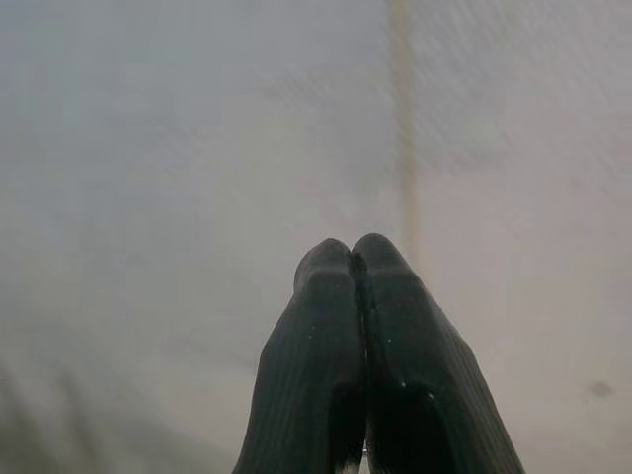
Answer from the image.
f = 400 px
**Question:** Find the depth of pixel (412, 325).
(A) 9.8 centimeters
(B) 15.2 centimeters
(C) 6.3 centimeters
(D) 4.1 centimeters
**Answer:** C

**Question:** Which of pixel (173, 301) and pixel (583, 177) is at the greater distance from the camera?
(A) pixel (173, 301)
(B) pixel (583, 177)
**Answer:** A

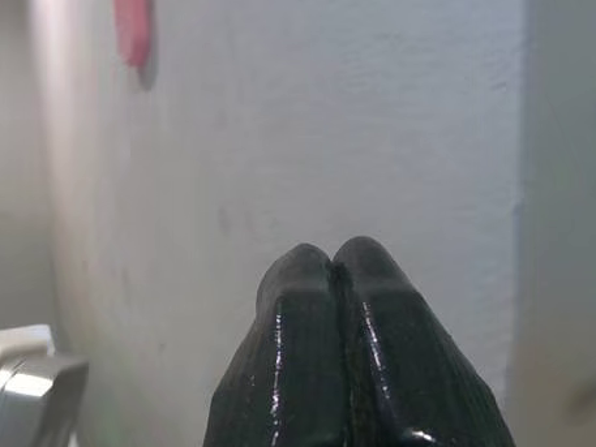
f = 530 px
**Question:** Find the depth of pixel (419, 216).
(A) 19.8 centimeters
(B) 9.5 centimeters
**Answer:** A

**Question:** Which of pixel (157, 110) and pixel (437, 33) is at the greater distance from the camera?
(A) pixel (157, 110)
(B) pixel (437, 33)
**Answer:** A

